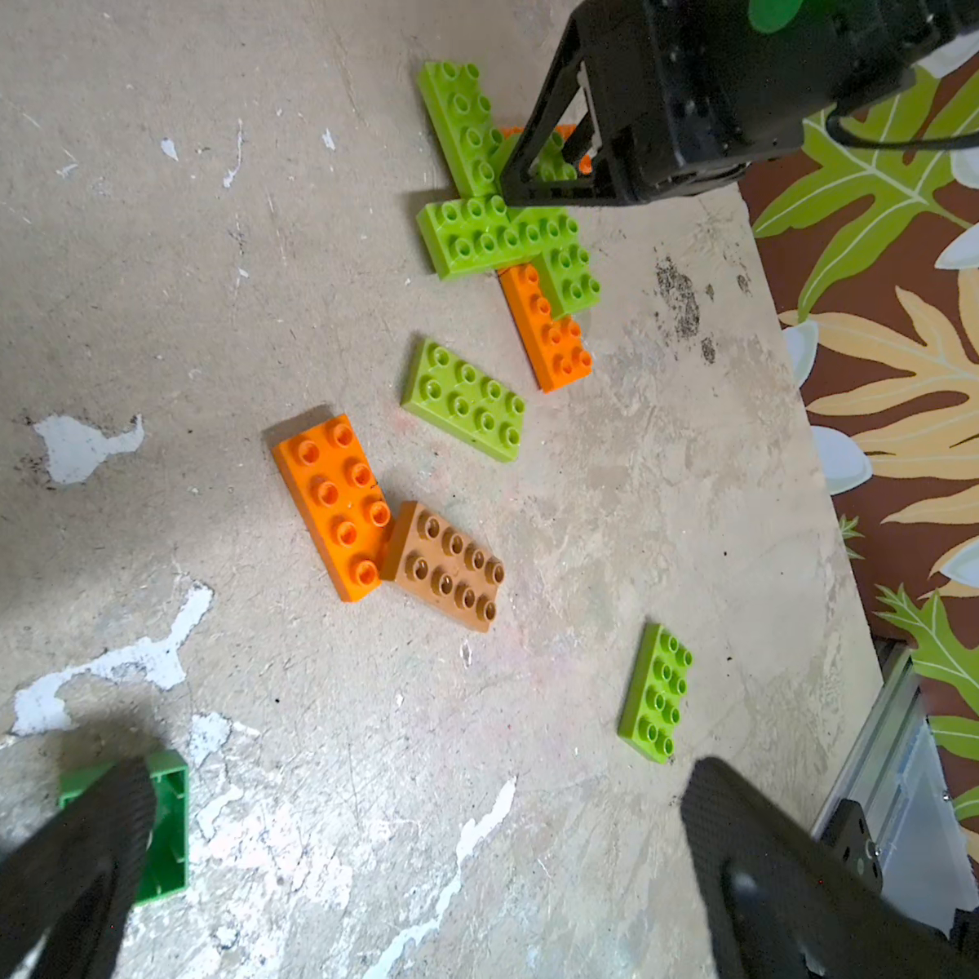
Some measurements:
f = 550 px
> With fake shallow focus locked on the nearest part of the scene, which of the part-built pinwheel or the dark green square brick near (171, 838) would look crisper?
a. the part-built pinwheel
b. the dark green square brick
b
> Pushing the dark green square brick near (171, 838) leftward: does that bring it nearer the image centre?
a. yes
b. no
b
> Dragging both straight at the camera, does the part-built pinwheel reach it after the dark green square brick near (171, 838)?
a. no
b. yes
b
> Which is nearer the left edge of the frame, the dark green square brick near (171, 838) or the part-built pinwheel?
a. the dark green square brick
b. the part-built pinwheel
a
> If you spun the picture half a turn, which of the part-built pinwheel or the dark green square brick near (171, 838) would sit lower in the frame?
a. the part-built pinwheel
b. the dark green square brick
a
